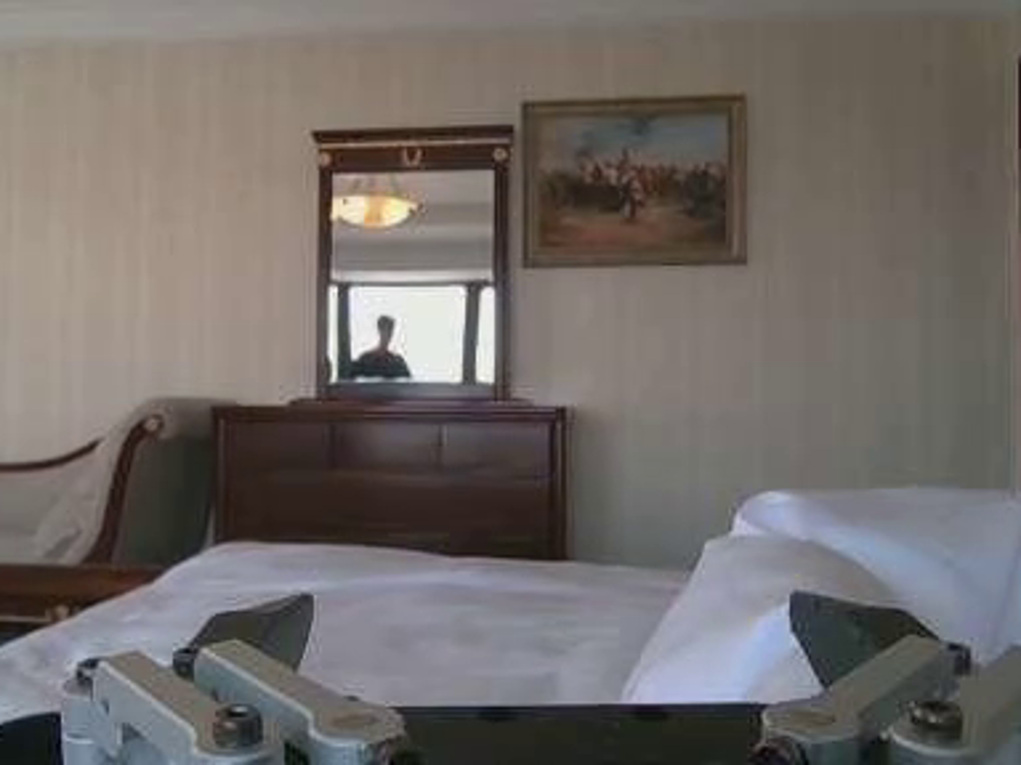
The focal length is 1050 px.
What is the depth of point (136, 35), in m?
3.982
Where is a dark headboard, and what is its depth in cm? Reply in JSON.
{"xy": [466, 479], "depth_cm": 332.1}
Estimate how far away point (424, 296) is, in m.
3.804
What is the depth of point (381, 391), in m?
3.814
